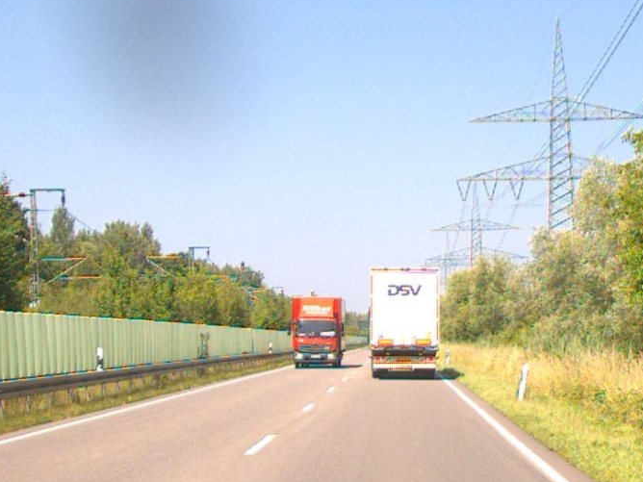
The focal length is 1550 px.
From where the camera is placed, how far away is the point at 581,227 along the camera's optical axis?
63919 millimetres

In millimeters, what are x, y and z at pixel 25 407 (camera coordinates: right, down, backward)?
(-5800, 3139, -30934)

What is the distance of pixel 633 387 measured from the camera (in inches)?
1135

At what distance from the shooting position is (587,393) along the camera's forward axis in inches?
1366

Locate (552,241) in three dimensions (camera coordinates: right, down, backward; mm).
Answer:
(9459, 43, -63338)

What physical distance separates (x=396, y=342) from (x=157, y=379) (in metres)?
12.3

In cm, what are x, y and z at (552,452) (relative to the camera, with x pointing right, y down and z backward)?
(315, 276, -2097)

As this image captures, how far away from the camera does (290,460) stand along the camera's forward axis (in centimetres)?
1968

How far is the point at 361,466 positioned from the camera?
18.8 m

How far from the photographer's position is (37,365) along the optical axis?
1246 inches

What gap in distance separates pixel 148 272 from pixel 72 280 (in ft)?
39.9

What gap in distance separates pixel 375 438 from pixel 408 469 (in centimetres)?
564

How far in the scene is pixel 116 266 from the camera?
6375cm

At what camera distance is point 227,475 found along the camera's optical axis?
684 inches

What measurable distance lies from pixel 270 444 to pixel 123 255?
43101 millimetres

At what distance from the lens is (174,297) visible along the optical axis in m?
69.9
